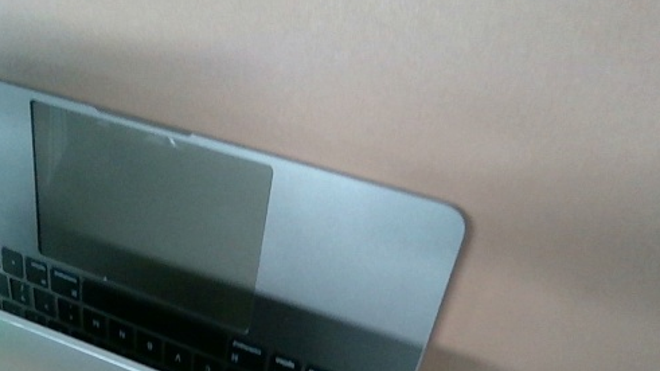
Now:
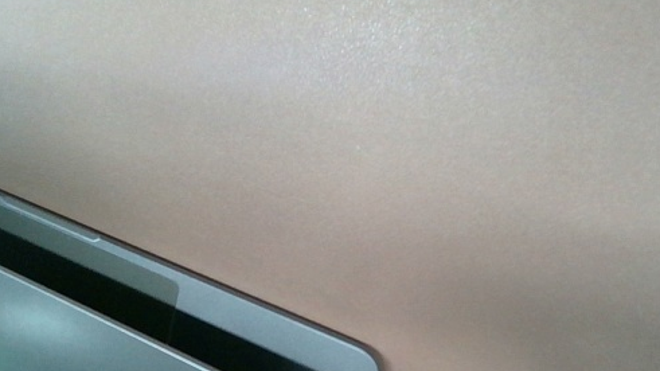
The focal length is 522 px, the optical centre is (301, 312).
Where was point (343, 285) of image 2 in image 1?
[426, 152]
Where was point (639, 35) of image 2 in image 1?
out of view
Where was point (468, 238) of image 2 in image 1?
[543, 91]
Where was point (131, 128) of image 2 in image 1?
[218, 27]
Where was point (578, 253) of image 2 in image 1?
[648, 91]
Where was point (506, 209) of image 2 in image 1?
[579, 58]
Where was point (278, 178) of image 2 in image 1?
[362, 57]
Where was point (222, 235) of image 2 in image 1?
[310, 119]
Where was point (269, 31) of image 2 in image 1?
out of view
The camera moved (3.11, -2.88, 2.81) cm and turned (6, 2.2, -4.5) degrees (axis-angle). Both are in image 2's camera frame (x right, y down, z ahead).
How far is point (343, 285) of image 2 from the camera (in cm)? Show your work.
Same point in image 1: (426, 152)
Lens distortion: small
With the camera's turn undone = (426, 152) rotated by (-6, -2.2, 4.5) degrees = (412, 220)
Parallax in x = 412 - 343 = 69 px
Pixels from centre = 412 - 301 = 111 px
Depth = (focal length * move right - pixels from centre * move ahead) / parallax = (522 * 3.11 - 111 * 2.81) / 69 = (1623.42 - 311.91) / 69 = 1311.51 / 69 = 19.0 cm
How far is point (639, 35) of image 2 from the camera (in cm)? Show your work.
Same point in image 1: out of view, so can't triangulate
Depth by eye: about 13.9 cm
